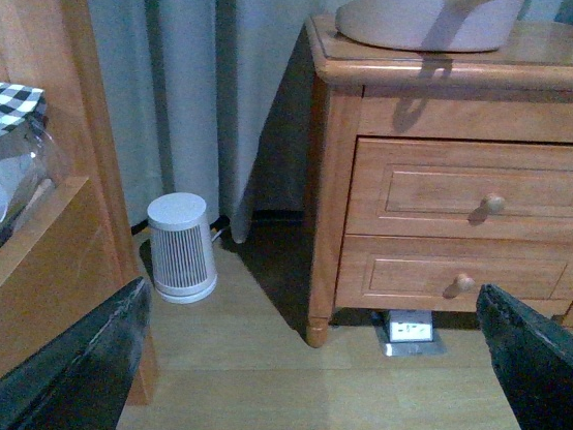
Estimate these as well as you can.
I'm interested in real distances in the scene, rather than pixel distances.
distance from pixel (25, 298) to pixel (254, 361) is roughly four hundred seventy-six millimetres
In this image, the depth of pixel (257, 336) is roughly seven hundred seventy millimetres.
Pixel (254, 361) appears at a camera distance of seven hundred twenty-seven millimetres.
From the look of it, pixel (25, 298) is three hundred eighteen millimetres from the camera.
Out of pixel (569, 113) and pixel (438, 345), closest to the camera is pixel (569, 113).
